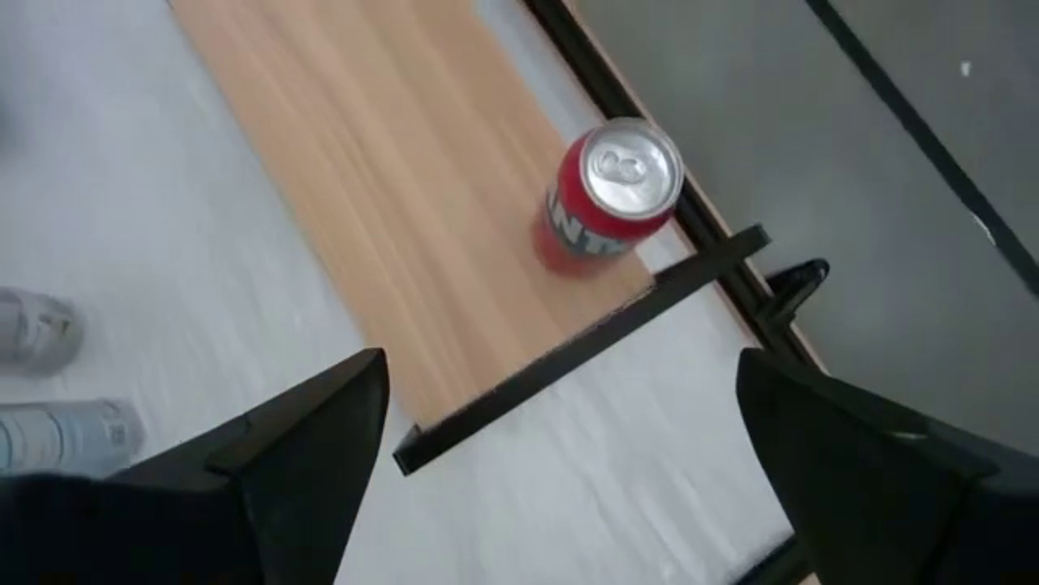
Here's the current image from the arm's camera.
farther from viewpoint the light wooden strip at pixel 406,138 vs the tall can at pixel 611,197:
The light wooden strip.
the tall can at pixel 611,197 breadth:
60 millimeters.
